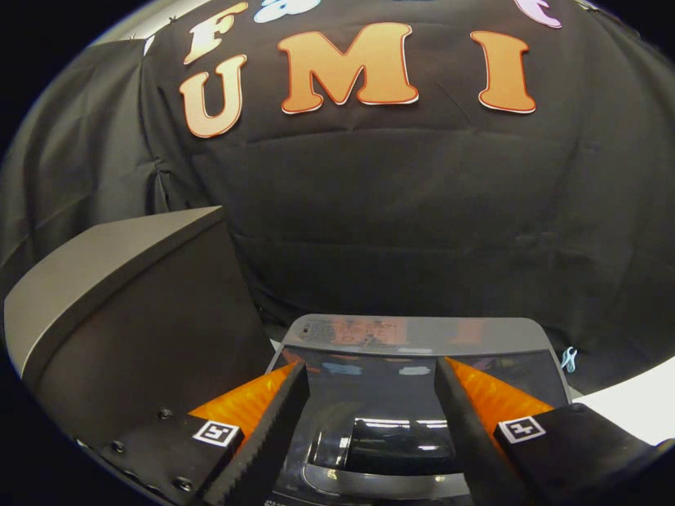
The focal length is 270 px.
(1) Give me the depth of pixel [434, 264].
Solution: around 29.6 in
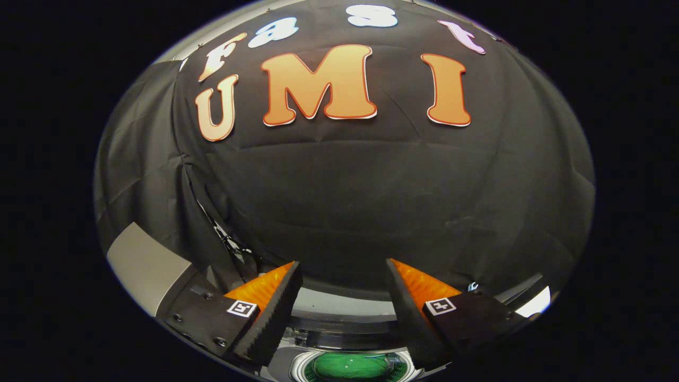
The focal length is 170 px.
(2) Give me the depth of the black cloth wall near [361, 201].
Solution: around 23.3 in
